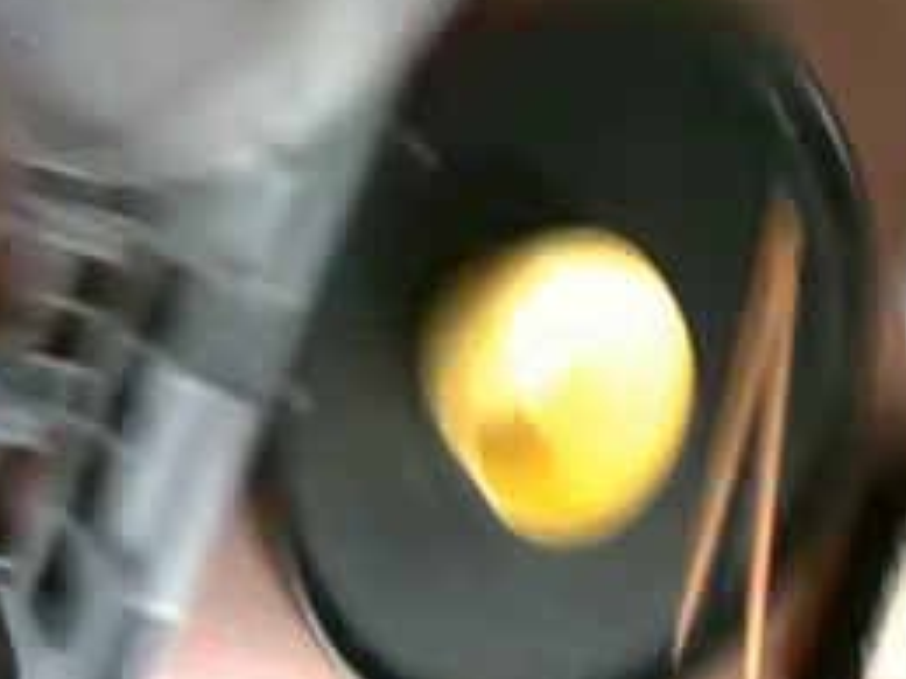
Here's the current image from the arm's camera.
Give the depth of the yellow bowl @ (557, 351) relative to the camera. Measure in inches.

about 19.4 inches

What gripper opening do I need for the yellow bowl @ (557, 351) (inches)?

about 4.5 inches

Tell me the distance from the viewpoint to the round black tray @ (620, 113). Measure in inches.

about 20.7 inches

